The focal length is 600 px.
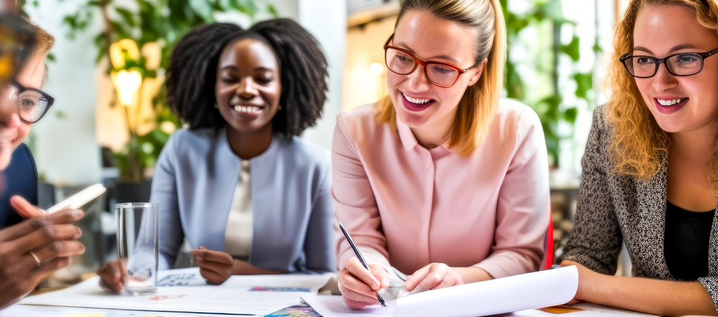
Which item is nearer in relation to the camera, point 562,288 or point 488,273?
point 562,288

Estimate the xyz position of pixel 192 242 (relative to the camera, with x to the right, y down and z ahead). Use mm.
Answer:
(-491, 249, 1779)

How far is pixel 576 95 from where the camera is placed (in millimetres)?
3550

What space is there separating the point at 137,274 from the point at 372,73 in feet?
6.71

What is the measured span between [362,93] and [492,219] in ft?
4.78

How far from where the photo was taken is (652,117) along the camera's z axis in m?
1.35

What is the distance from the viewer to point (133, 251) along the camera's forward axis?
1286 millimetres

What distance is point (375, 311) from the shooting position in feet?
3.42

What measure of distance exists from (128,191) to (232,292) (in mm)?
1633

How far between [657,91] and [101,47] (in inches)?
115

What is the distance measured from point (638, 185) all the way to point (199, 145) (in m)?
1.27

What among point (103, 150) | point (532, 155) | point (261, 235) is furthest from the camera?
point (103, 150)

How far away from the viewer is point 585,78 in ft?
11.6

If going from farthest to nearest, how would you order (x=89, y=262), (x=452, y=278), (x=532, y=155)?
(x=89, y=262)
(x=532, y=155)
(x=452, y=278)

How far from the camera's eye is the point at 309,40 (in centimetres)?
202

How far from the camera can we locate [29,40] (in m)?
0.51

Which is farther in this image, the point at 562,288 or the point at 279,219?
the point at 279,219

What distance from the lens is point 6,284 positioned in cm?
78

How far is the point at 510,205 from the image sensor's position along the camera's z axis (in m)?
1.47

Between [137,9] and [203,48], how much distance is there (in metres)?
1.69

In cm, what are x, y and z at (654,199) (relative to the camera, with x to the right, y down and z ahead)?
(64, 9, 127)

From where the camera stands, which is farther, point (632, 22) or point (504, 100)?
point (504, 100)

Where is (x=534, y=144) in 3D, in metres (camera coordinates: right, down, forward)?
(0.44, -0.03, 1.48)
